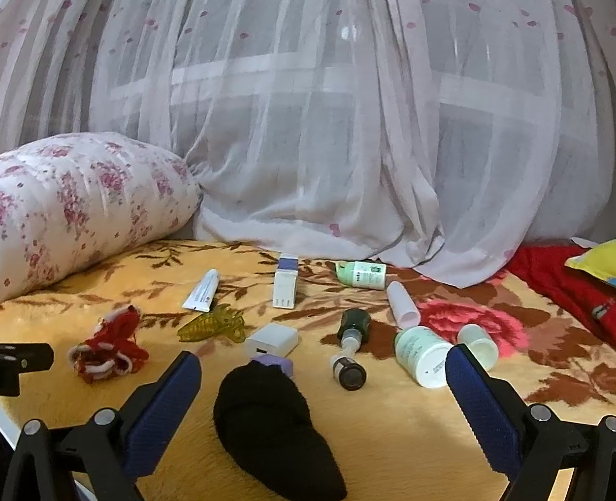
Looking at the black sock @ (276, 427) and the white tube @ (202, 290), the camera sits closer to the black sock.
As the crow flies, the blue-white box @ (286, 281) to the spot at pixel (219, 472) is 29 cm.
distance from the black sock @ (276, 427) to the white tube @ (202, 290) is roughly 32 cm
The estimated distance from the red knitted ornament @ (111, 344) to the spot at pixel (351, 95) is 66 cm.
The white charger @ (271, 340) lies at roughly 30 cm from the camera.
